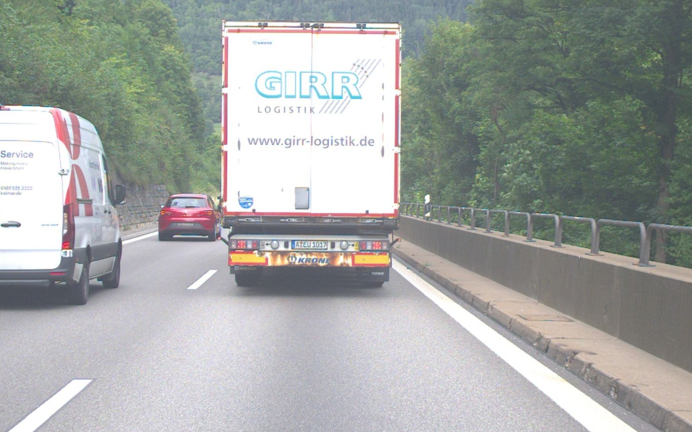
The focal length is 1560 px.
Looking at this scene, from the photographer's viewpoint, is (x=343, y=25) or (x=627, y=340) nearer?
(x=627, y=340)

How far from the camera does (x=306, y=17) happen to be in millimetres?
21498

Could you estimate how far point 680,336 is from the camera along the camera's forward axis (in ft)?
42.4

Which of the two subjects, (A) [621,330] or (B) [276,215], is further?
(B) [276,215]

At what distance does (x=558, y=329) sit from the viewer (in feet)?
52.3

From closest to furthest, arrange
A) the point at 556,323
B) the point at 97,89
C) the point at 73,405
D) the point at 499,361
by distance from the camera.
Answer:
the point at 73,405 < the point at 499,361 < the point at 556,323 < the point at 97,89

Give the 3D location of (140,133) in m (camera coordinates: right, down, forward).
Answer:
(-8.15, -3.26, 61.61)

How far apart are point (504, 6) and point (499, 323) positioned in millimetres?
38223

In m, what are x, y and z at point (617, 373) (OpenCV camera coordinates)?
(2.10, 1.21, 12.13)

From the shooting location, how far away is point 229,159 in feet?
69.7

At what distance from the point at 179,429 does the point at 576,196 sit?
44173 mm

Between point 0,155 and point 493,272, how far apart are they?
34.1 feet

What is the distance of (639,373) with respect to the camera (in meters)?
12.2

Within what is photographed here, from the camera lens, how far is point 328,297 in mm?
22063

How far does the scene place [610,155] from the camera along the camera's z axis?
44580mm

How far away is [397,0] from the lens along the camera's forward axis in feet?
70.5

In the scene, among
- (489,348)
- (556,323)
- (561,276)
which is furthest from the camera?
(561,276)

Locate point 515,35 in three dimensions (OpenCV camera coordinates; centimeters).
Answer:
(600, -633, 5525)

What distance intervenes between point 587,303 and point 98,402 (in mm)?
7699

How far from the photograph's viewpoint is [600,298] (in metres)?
16.7

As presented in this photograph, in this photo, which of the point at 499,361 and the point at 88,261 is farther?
the point at 88,261

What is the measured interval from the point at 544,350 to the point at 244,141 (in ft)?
24.2

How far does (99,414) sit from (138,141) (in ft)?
168
